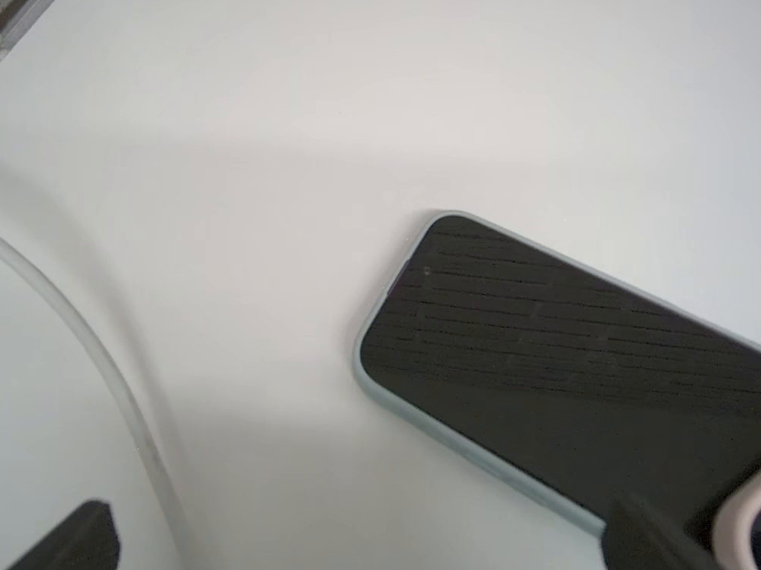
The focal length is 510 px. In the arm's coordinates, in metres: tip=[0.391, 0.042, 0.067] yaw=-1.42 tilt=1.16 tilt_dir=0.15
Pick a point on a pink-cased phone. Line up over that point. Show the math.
Pink-cased phone: at (735, 519)
Where the gripper would land: (369, 560)
Error right in the image ≈ 0.094 m
Error up in the image ≈ 0.007 m
Image right, in the arm's axes = (cos(yaw), sin(yaw)) = (cos(-1.42), sin(-1.42)) = (0.150, -0.989)
Image up, in the arm's axes = (-sin(yaw), cos(yaw)) = (0.989, 0.150)
Move = error right * image right + error up * image up = 0.094 * (0.150, -0.989) + 0.007 * (0.989, 0.150) = (0.021, -0.092) m
Target = tip + move = (0.391, 0.042) + (0.021, -0.092) = (0.412, -0.050) m
Distance to move = sqrt(0.021^2 + (-0.092)^2) = 0.094 m
Already lined up (within 0.02 m)? 0.094 >= 0.02, so no
